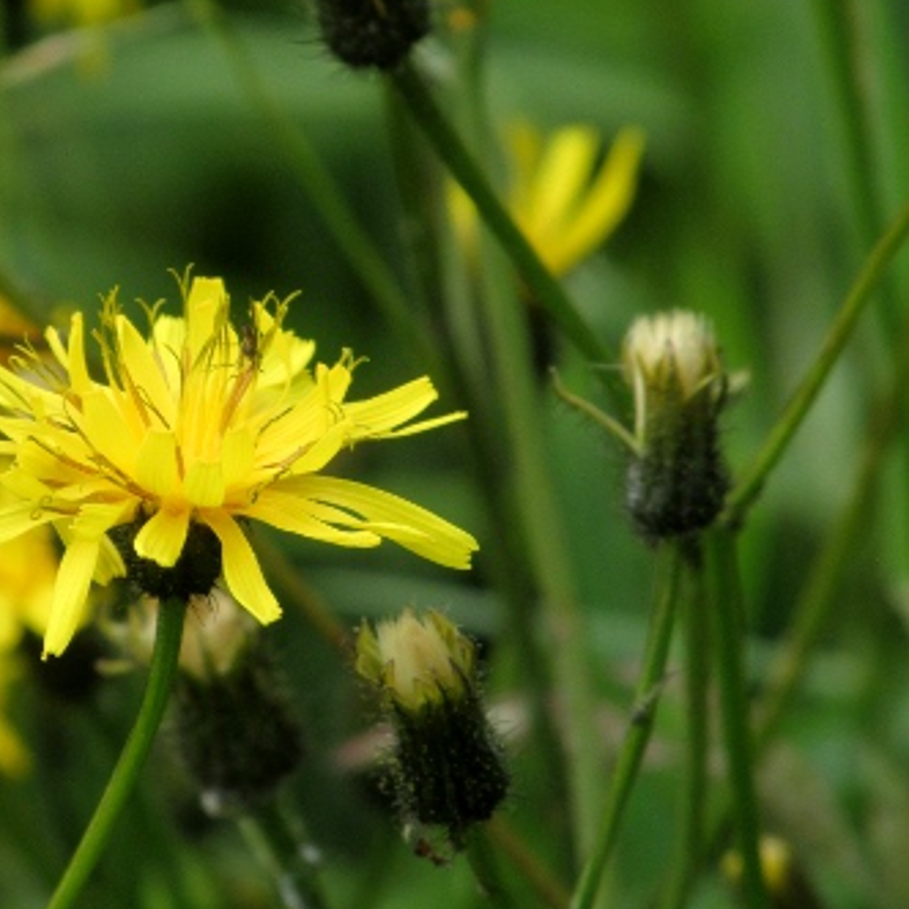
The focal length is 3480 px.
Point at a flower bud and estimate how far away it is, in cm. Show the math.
Position in the image: (433, 726)
Edges: (406, 609), (461, 844)
Apparent size = sqrt((461 - 406)**2 + (844 - 609)**2) = 241 px
Physical size ~ 1.1 cm
Depth = focal length * physical size / apparent size = 3480 * 1.1 / 241 = 15.9 cm
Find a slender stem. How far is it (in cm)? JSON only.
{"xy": [69, 874], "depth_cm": 14.3}
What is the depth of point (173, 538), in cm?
14.7
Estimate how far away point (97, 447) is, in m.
0.151
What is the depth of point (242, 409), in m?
0.155
